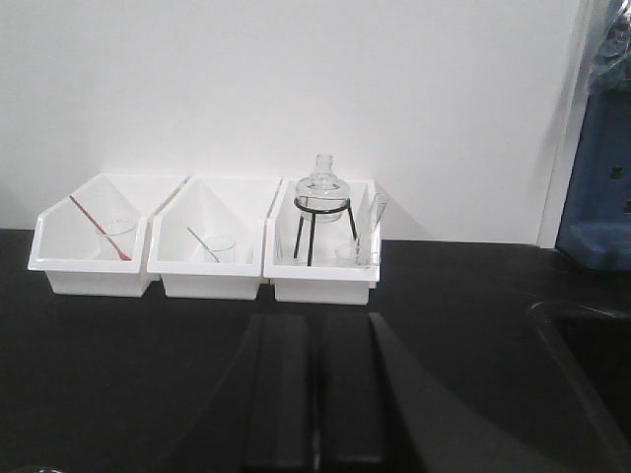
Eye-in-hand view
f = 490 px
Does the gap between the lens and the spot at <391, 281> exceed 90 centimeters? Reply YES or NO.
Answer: NO
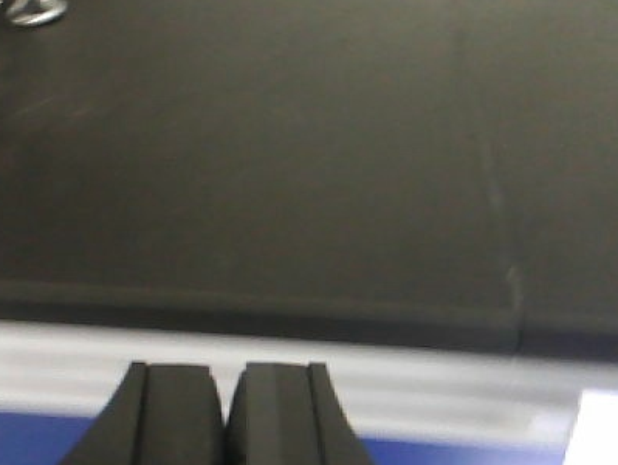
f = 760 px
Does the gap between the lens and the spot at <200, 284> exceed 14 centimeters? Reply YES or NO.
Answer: YES
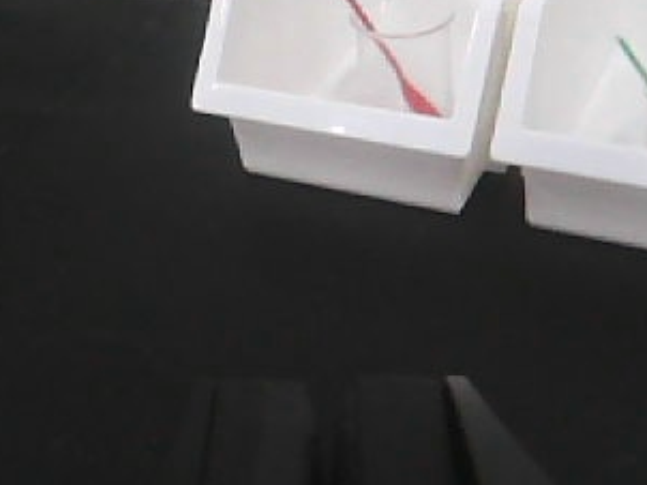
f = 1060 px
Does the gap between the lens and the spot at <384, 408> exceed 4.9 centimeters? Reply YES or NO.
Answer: YES
